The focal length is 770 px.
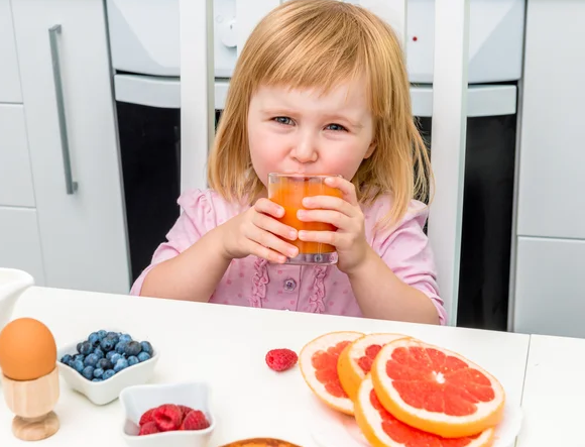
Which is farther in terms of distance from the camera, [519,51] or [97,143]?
[97,143]

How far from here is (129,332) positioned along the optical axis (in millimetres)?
856

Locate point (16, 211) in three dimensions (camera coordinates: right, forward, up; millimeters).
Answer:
(-757, 2111, 33)

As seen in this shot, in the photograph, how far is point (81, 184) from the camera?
2.01 meters

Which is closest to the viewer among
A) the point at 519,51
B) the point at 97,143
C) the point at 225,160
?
the point at 225,160

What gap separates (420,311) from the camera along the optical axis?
1083mm

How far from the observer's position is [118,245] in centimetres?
204

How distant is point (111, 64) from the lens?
1891mm

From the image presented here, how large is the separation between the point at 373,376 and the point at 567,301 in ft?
4.22

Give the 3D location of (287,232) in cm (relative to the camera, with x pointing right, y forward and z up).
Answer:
(-1, 91, -1)

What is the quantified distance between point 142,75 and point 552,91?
95cm

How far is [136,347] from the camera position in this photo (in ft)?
2.42

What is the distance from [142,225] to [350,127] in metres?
1.05

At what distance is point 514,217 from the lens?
5.75ft

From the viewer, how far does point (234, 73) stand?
3.91 ft

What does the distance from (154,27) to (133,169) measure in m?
0.36

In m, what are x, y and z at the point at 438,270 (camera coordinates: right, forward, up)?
(0.23, 1.19, -0.07)

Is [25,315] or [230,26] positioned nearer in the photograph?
[25,315]

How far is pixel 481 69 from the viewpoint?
5.42 feet

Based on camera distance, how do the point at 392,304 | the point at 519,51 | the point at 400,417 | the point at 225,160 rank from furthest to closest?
the point at 519,51 → the point at 225,160 → the point at 392,304 → the point at 400,417

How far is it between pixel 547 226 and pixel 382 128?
0.74 m

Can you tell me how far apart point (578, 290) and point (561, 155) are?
33 cm
